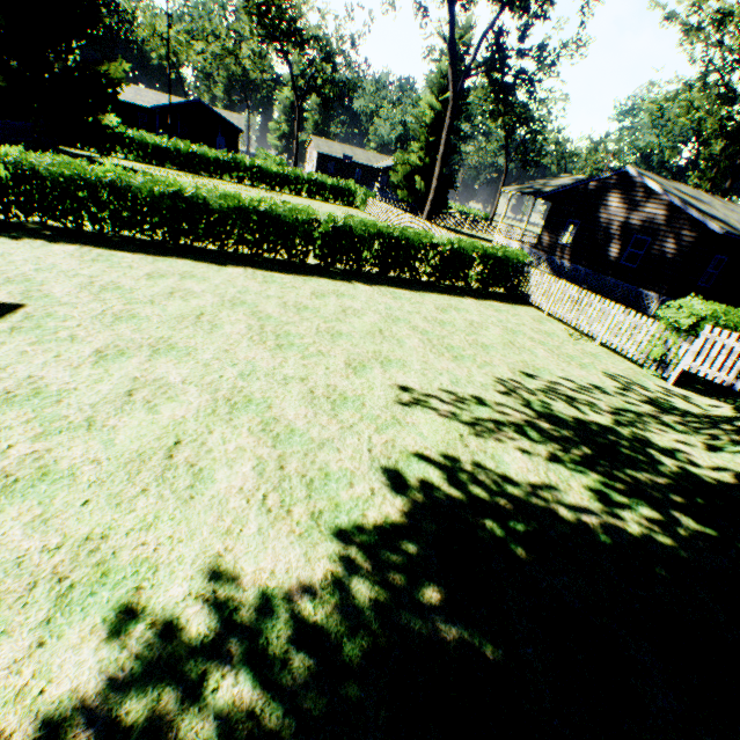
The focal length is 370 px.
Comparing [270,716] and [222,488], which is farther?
[222,488]

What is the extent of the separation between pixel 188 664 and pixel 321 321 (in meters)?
6.92

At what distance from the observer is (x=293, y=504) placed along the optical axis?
4.00 m

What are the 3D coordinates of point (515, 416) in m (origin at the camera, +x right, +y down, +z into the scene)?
(2.67, 0.85, 6.81)

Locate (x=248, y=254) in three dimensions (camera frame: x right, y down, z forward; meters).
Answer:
(-3.93, -3.74, 11.96)

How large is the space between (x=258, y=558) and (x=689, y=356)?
38.1 feet

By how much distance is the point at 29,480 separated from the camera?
3.56 m

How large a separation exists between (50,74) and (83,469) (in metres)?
26.7

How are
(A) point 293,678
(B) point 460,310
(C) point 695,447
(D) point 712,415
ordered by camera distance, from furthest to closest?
(B) point 460,310, (D) point 712,415, (C) point 695,447, (A) point 293,678

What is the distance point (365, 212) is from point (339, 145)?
1634 inches

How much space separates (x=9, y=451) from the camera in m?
3.79

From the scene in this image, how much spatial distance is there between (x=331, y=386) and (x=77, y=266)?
6825 millimetres

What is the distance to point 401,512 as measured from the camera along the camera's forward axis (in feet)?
13.9

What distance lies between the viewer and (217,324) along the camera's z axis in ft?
24.2

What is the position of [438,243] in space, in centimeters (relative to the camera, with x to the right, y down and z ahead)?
(261, -483, 1419)

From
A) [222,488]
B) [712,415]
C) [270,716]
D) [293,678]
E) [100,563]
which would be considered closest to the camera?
[270,716]

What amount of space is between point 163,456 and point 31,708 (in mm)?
2215

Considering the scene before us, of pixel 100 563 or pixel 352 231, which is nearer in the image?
pixel 100 563

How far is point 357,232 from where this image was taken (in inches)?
492

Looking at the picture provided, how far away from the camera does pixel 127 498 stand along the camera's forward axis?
3624mm

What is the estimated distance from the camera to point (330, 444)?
16.4 ft

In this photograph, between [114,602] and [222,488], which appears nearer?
[114,602]

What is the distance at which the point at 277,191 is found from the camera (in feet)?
110
